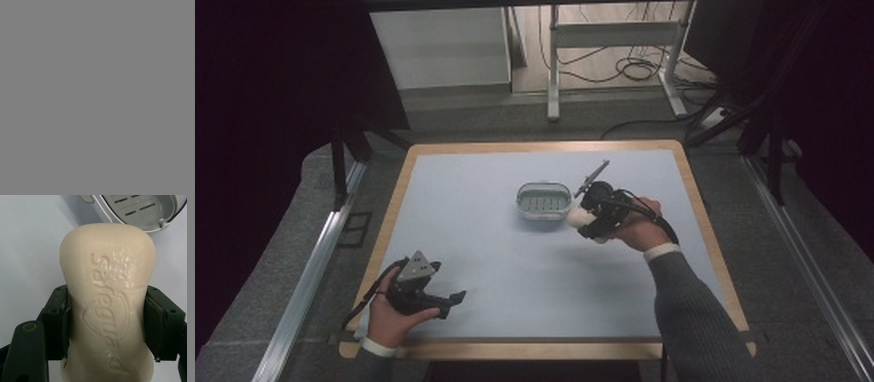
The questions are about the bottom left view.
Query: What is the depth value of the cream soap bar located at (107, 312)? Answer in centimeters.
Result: 7.9 centimeters.
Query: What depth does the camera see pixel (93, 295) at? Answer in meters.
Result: 0.079 meters.
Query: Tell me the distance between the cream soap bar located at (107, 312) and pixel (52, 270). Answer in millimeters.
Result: 130 millimeters.
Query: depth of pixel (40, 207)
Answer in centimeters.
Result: 20.0 centimeters.
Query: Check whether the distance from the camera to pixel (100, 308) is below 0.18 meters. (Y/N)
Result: Y.
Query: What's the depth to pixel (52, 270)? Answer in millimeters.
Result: 193 millimeters.
